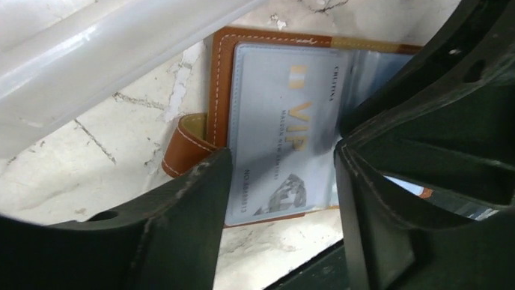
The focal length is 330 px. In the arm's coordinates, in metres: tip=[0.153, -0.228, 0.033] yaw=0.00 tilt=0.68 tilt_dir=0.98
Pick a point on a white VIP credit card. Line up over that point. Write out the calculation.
White VIP credit card: pixel (287, 78)
Spot straight below the gripper: (273, 142)
Offset right in the image ≈ 0.008 m
Offset up in the image ≈ 0.032 m
Image right, in the arm's axes = (cos(yaw), sin(yaw)) = (cos(0.00), sin(0.00)) = (1.000, 0.000)
Image up, in the arm's axes = (-sin(yaw), cos(yaw)) = (0.000, 1.000)
Move = offset right × image right + offset up × image up = 0.008 × (1.000, 0.000) + 0.032 × (0.000, 1.000) = (0.008, 0.032) m
Goal = tip + move = (0.153, -0.228) + (0.008, 0.032) = (0.161, -0.196) m
Length of the move = √(0.008² + 0.032²) = 0.033 m
Already lined up (within 0.02 m)? 0.033 ≥ 0.02, so no
